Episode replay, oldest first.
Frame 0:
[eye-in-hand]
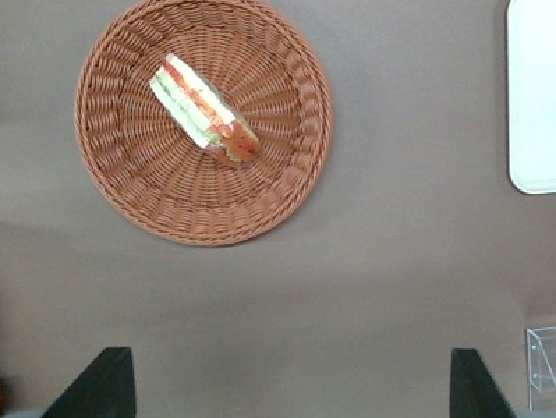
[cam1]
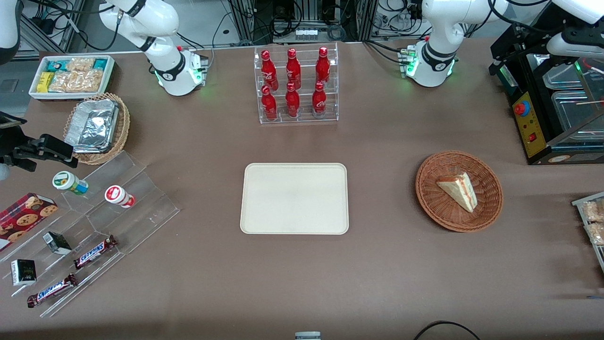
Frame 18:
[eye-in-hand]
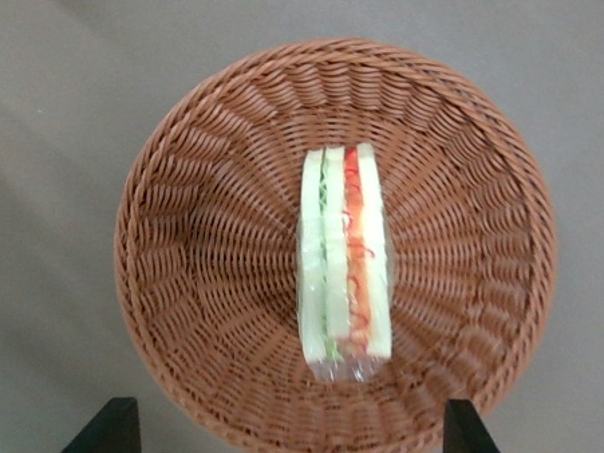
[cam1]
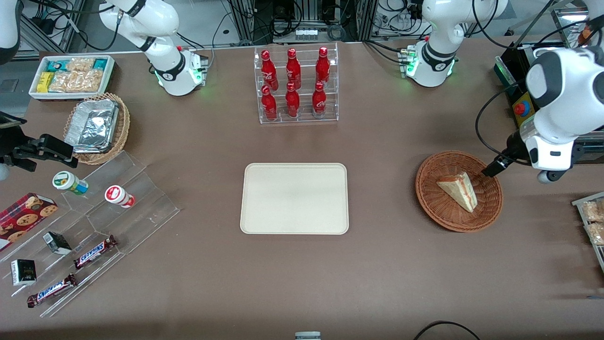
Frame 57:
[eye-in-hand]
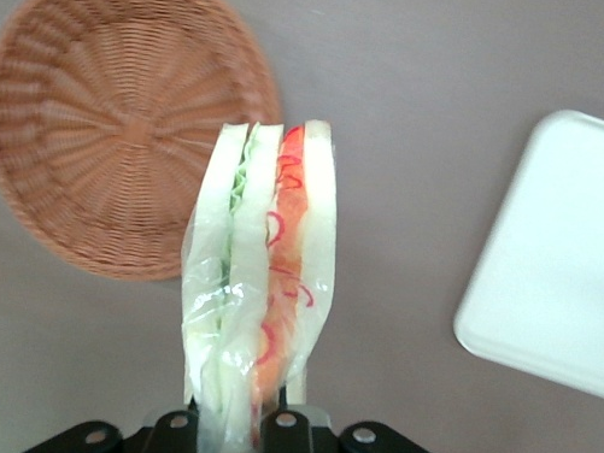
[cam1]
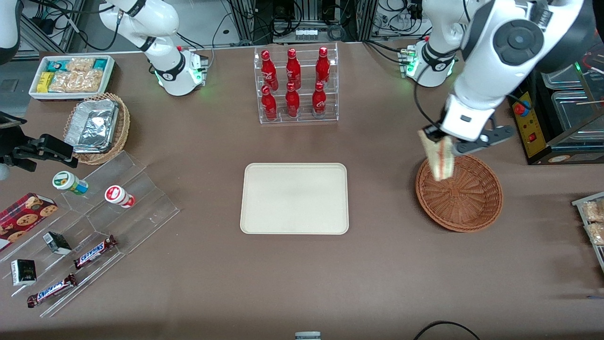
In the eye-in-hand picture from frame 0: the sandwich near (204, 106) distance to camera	57.6 cm
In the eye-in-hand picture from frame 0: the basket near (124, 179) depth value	66.9 cm
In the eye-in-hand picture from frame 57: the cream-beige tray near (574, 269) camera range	49.7 cm
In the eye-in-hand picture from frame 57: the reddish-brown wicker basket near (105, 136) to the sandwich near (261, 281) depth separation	33.7 cm
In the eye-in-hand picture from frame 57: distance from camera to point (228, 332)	13.2 cm
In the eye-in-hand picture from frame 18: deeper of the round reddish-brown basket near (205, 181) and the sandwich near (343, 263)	The round reddish-brown basket
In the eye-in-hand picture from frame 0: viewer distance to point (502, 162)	67.9 cm
